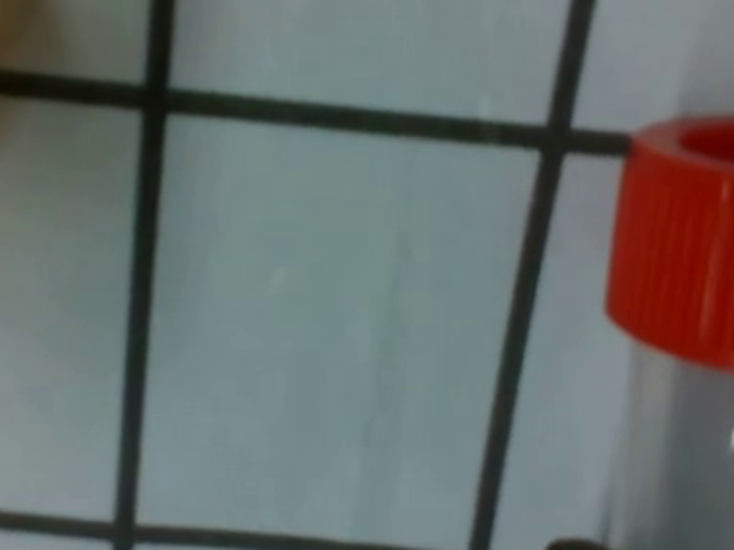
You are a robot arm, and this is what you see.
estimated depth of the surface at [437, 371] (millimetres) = 146
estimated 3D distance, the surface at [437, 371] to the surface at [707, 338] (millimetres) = 37
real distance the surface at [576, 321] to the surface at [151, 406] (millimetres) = 53
